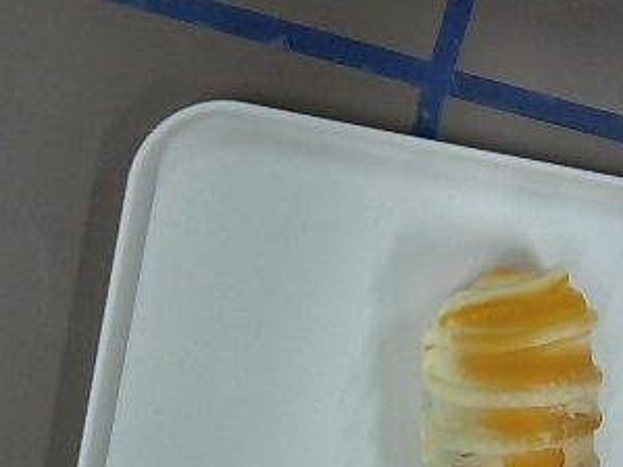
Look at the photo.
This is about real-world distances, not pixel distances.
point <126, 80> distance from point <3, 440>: 0.144 meters.
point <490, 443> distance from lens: 0.350 meters.
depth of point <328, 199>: 0.366 meters.
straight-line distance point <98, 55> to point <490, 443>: 0.199 meters.
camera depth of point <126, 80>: 0.347 meters.
